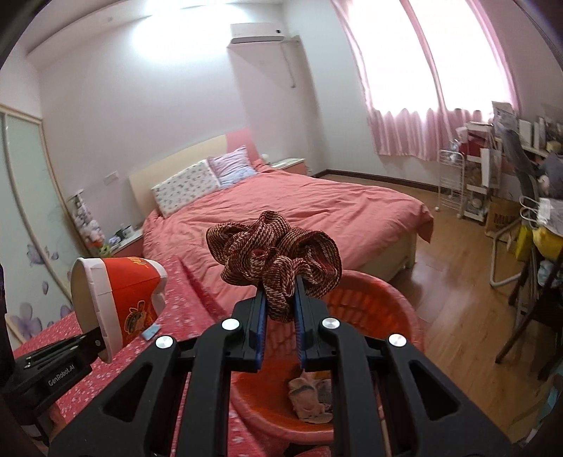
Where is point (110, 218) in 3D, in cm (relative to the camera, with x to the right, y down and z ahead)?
(-187.6, -11.9, 182.1)

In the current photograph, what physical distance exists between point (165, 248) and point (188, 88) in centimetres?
185.6

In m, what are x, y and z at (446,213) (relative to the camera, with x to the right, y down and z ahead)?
(1.422, -0.138, 1.491)

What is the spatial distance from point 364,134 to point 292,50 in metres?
1.665

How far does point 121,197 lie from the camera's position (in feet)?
6.058

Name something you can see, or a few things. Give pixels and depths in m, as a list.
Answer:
- brown woven scrunchie (277, 253): 0.118 m
- orange plastic basket (387, 313): 0.285 m
- bed (299, 211): 1.182 m

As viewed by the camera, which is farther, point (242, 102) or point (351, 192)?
point (242, 102)

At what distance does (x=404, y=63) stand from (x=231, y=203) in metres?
2.134

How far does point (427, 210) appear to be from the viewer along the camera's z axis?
959mm

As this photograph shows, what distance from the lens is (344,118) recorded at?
2.459 m

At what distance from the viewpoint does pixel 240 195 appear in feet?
5.818

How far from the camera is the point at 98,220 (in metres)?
1.744

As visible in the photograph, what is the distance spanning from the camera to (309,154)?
9.797 ft

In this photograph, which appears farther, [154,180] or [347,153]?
[347,153]

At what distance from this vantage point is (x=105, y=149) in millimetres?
1609

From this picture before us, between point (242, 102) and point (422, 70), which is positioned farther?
point (242, 102)

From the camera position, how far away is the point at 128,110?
162.5 centimetres

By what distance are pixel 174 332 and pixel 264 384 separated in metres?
0.176
